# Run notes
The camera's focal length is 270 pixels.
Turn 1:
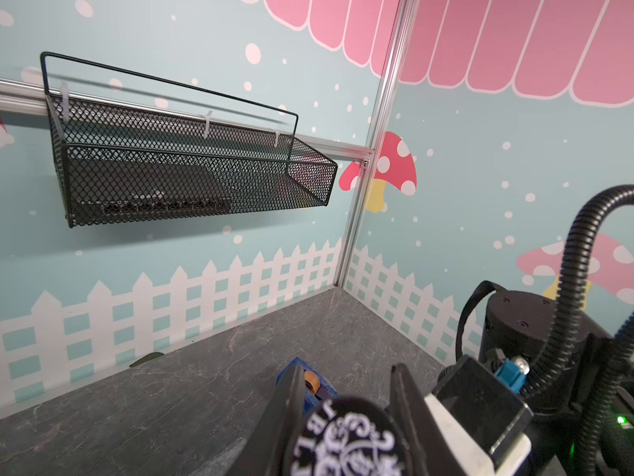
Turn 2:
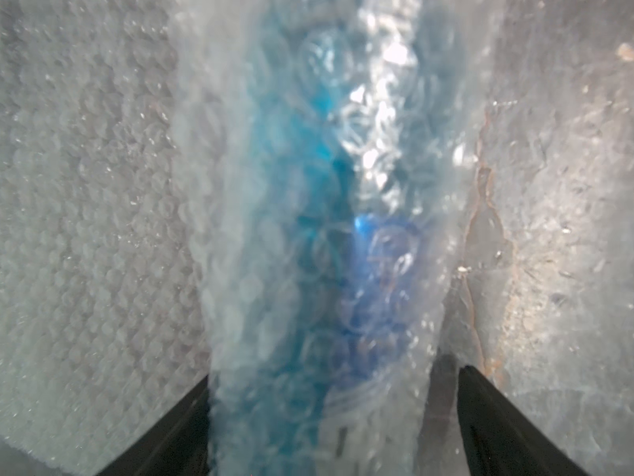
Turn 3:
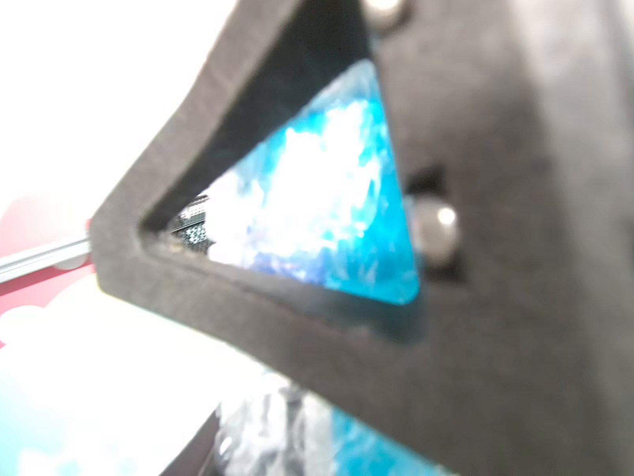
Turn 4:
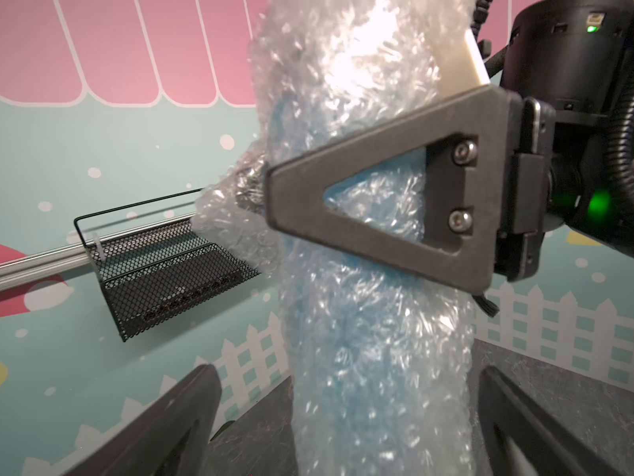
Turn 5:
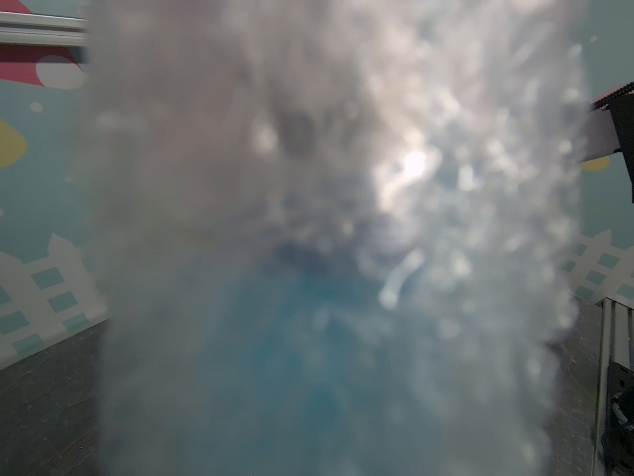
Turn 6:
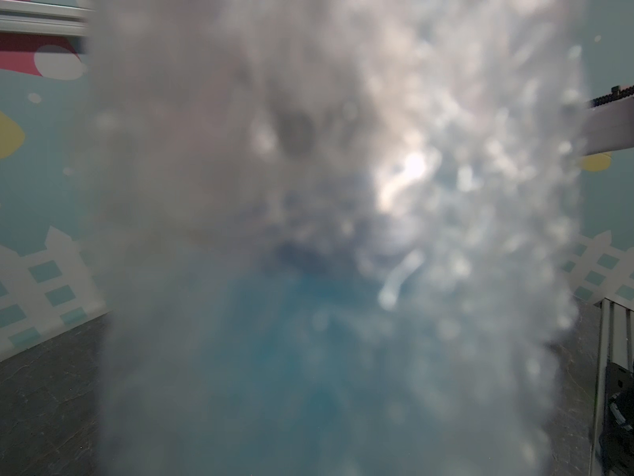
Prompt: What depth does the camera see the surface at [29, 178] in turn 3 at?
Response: Roughly 16.5 inches from the viewpoint.

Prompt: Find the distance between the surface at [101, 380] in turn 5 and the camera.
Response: That's 17.5 inches.

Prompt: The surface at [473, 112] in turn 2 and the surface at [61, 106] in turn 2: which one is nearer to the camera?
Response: The surface at [473, 112] in turn 2 is nearer.

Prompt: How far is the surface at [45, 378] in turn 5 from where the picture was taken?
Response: That's 17.7 inches.

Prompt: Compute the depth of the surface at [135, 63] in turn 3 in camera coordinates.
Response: Approximately 17.7 inches.

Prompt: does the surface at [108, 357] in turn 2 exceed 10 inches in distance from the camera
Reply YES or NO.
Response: NO

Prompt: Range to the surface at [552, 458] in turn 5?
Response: The depth is 13.5 inches.

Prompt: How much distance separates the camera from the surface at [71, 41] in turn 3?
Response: It's roughly 16.5 inches from the lens.

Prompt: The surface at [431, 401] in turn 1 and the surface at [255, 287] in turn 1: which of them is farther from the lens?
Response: That's the surface at [255, 287] in turn 1.

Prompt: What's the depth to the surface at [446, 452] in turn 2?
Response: I'd estimate 4.0 inches.

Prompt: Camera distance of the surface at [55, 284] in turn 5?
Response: The camera is 19.6 inches from the surface at [55, 284] in turn 5.

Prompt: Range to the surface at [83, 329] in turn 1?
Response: 19.7 inches.

